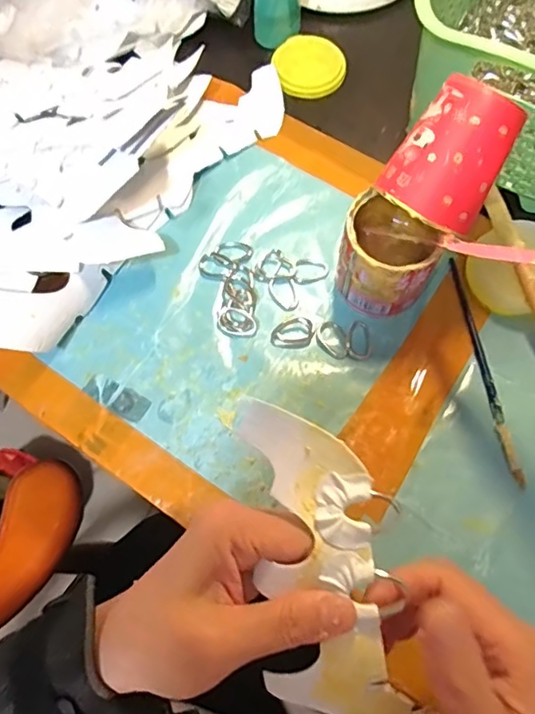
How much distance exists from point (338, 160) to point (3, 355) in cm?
30.3

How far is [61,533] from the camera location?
44.6 cm

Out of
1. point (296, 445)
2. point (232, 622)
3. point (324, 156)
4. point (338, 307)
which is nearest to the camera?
point (232, 622)

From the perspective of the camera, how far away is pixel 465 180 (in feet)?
1.009

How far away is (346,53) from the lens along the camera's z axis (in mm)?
475

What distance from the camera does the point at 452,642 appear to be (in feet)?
0.594

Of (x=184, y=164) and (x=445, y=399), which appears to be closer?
(x=445, y=399)

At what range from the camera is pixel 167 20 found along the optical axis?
0.459m

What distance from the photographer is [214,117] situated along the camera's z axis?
0.442 metres

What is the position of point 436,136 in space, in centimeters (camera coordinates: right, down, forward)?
(9.5, -12.5, 30.4)

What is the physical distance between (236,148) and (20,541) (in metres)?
0.361

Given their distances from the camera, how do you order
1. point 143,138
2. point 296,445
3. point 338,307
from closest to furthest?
point 296,445 → point 143,138 → point 338,307

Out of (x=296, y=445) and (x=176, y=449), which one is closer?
(x=296, y=445)

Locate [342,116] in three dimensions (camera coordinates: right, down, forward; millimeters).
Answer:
(64, -205, 459)

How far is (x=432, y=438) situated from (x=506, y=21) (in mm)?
337

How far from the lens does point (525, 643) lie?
0.668ft

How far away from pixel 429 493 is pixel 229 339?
0.173 m

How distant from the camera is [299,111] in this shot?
1.481 feet

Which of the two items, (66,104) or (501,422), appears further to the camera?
(66,104)

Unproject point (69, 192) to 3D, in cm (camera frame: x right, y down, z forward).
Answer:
(-13.7, -11.5, 37.4)

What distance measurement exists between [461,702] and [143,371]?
27.7 cm

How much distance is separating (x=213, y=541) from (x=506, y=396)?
0.241 meters

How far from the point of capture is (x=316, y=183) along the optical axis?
0.435 m
